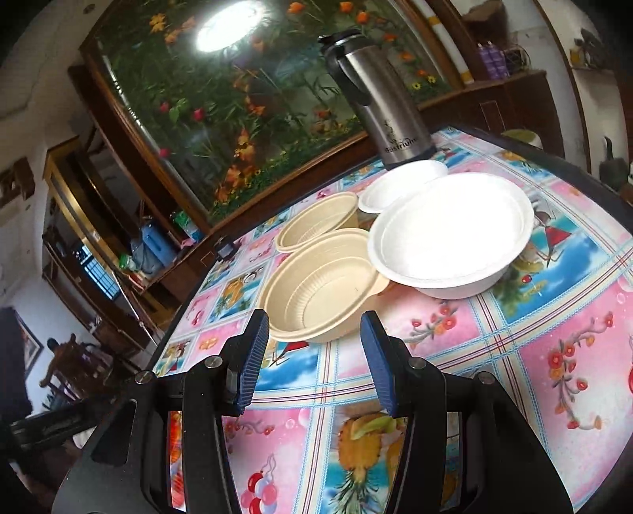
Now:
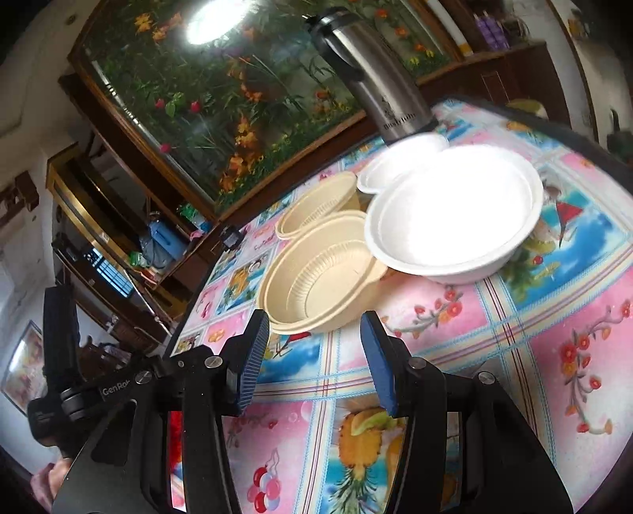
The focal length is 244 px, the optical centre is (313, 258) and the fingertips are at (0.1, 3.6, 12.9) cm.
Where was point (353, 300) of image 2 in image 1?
[352, 313]
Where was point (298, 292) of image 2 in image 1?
[296, 304]
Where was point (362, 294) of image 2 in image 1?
[361, 307]
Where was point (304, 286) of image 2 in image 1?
[302, 298]
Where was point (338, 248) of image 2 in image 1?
[337, 263]
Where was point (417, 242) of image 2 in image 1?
[415, 259]
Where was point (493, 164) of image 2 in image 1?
[488, 190]
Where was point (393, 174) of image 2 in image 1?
[393, 196]
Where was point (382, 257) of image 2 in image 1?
[384, 270]
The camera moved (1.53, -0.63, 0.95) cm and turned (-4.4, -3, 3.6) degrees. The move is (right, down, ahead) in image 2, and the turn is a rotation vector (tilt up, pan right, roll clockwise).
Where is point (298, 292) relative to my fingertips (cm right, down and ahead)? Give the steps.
In image 1: (296, 304)
Lens distortion: small
Without the rotation = (296, 304) rotated by (4.4, 3, -3.6) degrees = (311, 285)
Disparity in x = 311 - 298 = 13 px
Pixels from centre = 311 - 313 = -2 px
Depth = (focal length * move right - pixels from centre * move ahead) / disparity = (244 * 1.53 - (-2) * 0.95) / 13 = (373.32 - (-1.9)) / 13 = 375.22 / 13 = 28.9 cm
Right of the camera = (x - centre x) * depth / focal length = (298 - 313) * 28.9 / 244 = -1.8 cm
Down from the camera = (y - centre y) * depth / focal length = (292 - 258) * 28.9 / 244 = 4.0 cm
From the fingertips = (right, down, depth) - fingertips = (-1.8, 4.0, 28.9) - (0.1, 3.6, 12.9) = (-1.9, 0.4, 16.0) cm
Is that point where the fingertips would close? no
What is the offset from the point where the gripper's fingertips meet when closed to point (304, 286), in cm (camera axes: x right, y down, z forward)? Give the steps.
In image 1: (302, 298)
Lens distortion: small
Without the rotation = (302, 298) rotated by (4.4, 3, -3.6) degrees = (317, 279)
Disparity in x = 317 - 304 = 13 px
Pixels from centre = 317 - 313 = 4 px
Depth = (focal length * move right - pixels from centre * move ahead) / disparity = (244 * 1.53 - 4 * 0.95) / 13 = (373.32 - 3.8) / 13 = 369.52 / 13 = 28.4 cm
Right of the camera = (x - centre x) * depth / focal length = (304 - 313) * 28.4 / 244 = -1.0 cm
Down from the camera = (y - centre y) * depth / focal length = (286 - 258) * 28.4 / 244 = 3.3 cm
From the fingertips = (right, down, depth) - fingertips = (-1.0, 3.3, 28.4) - (0.1, 3.6, 12.9) = (-1.1, -0.3, 15.5) cm
Is that point where the fingertips would close? no
